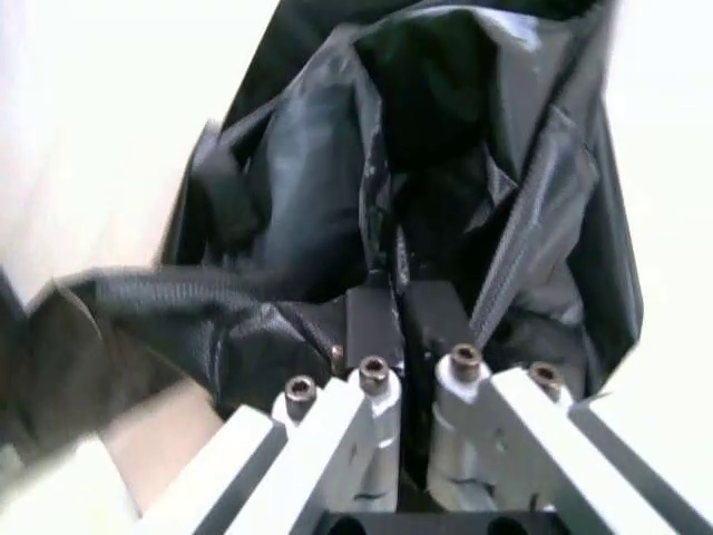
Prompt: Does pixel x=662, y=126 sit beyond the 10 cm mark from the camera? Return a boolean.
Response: True

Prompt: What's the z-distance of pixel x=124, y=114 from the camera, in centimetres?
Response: About 38.8 cm.

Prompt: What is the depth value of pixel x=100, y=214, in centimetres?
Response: Around 39.5 cm.

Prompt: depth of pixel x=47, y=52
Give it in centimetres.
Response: Roughly 42.5 cm.

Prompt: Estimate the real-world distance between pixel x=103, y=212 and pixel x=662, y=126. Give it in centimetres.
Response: Roughly 51.1 cm.

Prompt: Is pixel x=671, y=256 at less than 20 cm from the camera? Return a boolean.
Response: False

